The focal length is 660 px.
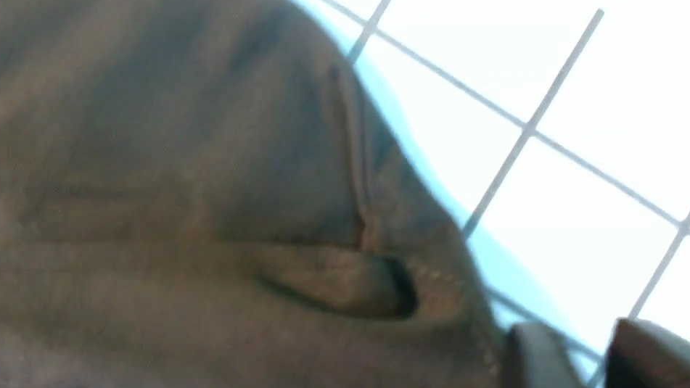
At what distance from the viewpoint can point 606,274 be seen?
0.669ft

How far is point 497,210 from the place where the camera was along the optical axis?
20.3 centimetres

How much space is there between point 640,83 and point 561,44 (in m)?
0.027

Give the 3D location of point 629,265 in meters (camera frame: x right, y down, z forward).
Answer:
(0.088, 0.022, 0.204)

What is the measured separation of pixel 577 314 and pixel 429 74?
0.284 feet

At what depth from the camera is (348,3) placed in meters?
0.199

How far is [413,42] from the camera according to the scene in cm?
20.0

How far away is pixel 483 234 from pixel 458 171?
0.021 meters

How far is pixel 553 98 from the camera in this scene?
7.93 inches

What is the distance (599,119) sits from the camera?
0.202 meters

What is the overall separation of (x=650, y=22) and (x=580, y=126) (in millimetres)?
37

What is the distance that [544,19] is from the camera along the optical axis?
20.0 cm

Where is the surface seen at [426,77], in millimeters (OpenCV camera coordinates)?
(25, -35, 201)

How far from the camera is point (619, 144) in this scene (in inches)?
7.97

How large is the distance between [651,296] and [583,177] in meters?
0.042

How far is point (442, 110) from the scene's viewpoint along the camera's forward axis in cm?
20.2

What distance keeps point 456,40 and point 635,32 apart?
0.177 feet

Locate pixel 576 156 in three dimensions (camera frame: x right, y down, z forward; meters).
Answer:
(0.071, -0.012, 0.203)
